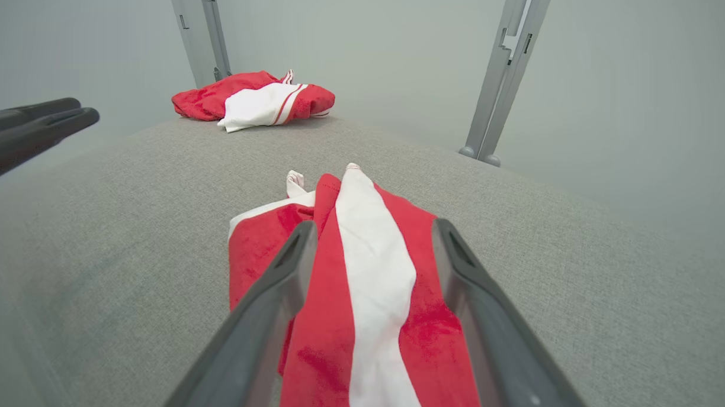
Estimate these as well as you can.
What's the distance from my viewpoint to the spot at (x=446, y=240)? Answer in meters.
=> approx. 0.096m
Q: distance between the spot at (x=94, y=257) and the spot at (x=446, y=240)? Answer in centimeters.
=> approx. 33.8cm
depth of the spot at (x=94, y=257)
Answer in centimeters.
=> approx. 27.3cm
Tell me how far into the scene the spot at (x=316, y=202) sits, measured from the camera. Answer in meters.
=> approx. 0.232m
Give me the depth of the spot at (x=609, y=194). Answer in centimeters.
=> approx. 60.0cm
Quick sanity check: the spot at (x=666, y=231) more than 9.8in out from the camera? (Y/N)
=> Y
